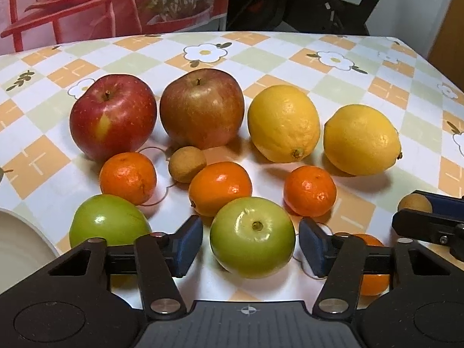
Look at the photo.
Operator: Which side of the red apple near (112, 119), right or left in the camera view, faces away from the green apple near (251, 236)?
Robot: Left.
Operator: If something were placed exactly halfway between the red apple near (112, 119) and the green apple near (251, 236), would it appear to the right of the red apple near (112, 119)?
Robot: Yes.
